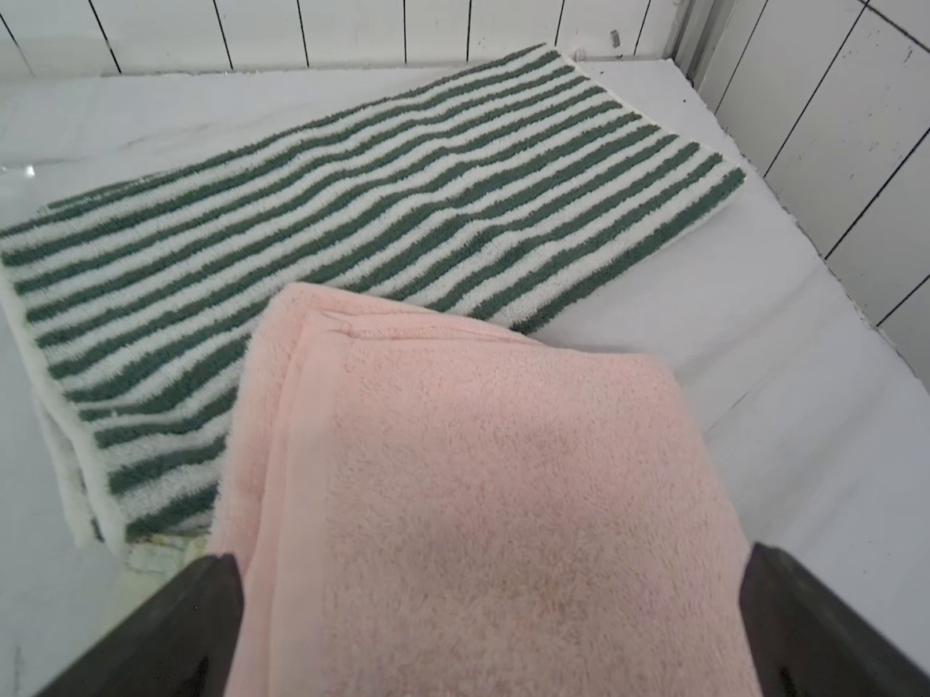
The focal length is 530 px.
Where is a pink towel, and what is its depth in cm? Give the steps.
Pixel: (479, 532)
Edge pixels: (215, 518), (736, 518)
Apparent span = 736 - 215 = 521 px
True span: about 17.4 cm
Distance from the camera = focal length * true span / apparent span = 530 * 17.4 / 521 = 17.7 cm
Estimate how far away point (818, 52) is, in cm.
34.7
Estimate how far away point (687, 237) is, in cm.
31.4
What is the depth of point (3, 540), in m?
0.180
